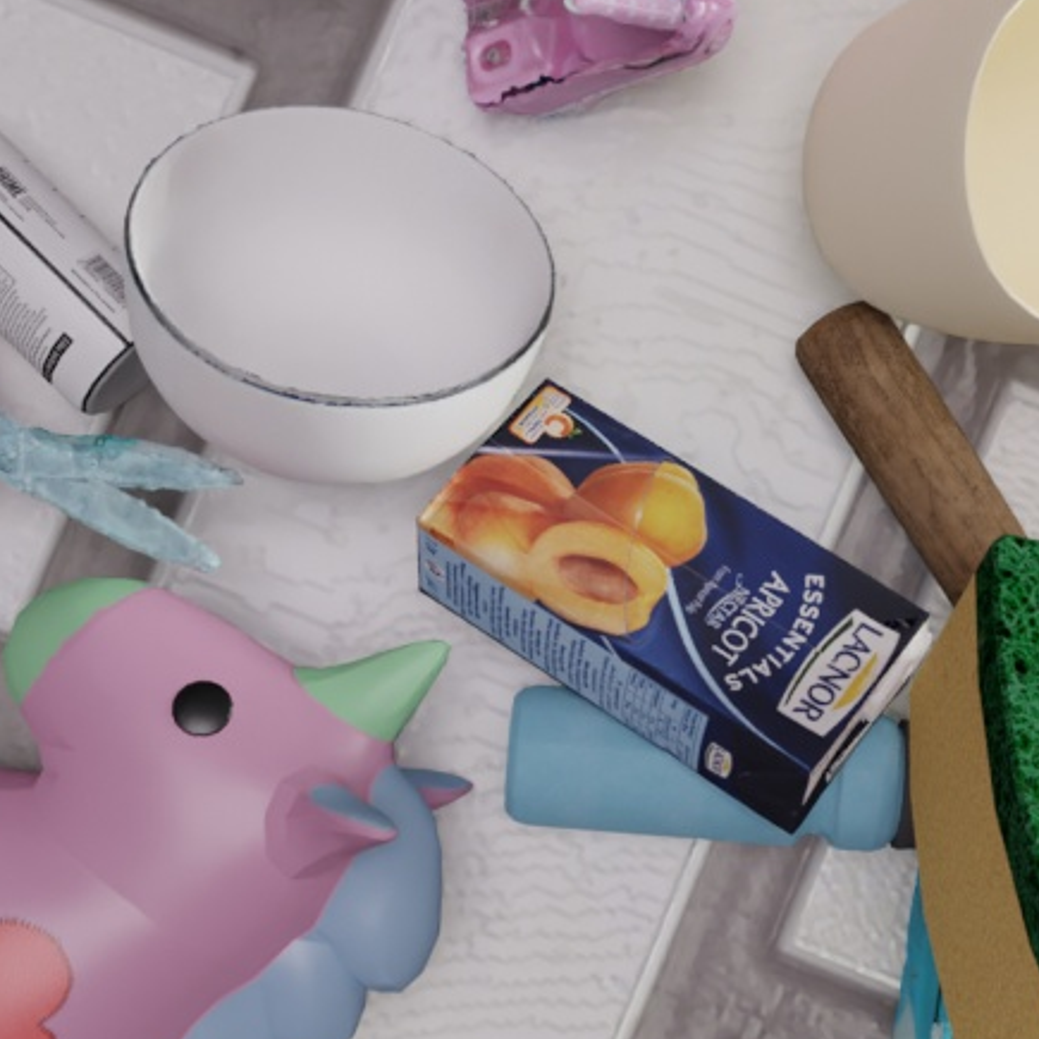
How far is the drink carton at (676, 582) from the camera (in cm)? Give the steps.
Endpoints: (480, 445), (894, 722)
Actual size ≈ 13.5 cm
Size in pixels = √((894 − 480)² + (722 − 445)²) = 498 px
Focal length ≈ 2190 px
Depth = focal length × actual size / size in pixels = 2190 × 13.5 / 498 = 59.4 cm
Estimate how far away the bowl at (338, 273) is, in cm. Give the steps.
Endpoints: (132, 295), (556, 295)
Actual size ≈ 11.6 cm
Size in pixels = 556 − 132 = 424 px
Depth = focal length × actual size / size in pixels = 2190 × 11.6 / 424 = 59.9 cm
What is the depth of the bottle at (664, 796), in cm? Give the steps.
Endpoints: (506, 755), (906, 791)
Actual size ≈ 11.3 cm
Size in pixels = √((906 − 506)² + (791 − 755)²) = 402 px
Depth = focal length × actual size / size in pixels = 2190 × 11.3 / 402 = 61.6 cm
